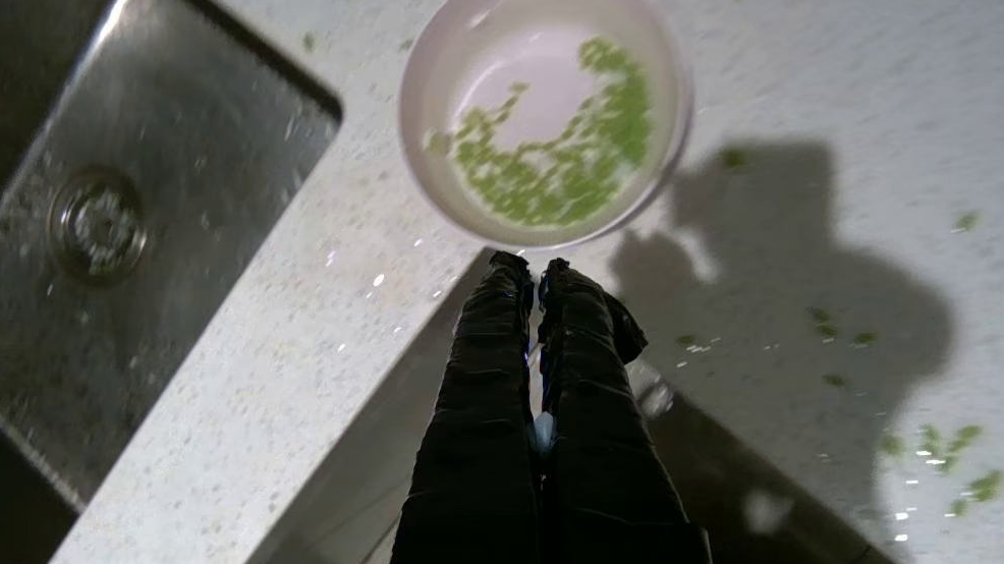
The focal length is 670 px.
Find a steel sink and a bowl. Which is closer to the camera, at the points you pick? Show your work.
Steel sink: pixel (64, 230), depth ≈ 63.6 cm
Bowl: pixel (544, 101), depth ≈ 31.4 cm
Comparison: 31.4 < 63.6
Closer: bowl
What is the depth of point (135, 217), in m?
0.614
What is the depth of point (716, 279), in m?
0.303
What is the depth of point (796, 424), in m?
0.298
